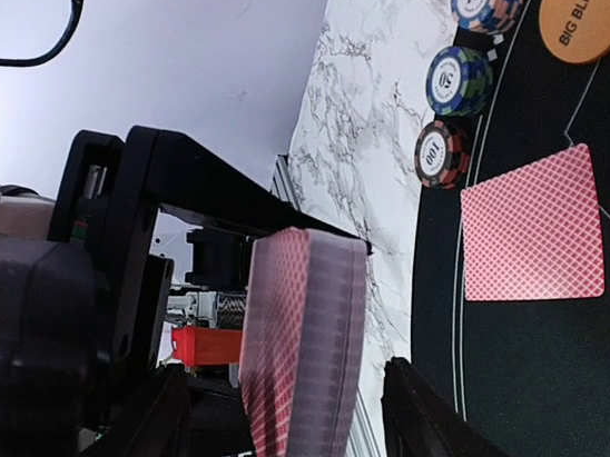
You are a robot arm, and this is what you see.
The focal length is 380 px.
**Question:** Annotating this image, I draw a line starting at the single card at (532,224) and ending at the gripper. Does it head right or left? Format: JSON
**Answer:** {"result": "left"}

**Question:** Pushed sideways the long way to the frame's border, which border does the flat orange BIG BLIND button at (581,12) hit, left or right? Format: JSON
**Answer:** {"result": "left"}

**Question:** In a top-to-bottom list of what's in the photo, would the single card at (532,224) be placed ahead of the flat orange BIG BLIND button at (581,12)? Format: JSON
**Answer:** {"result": "no"}

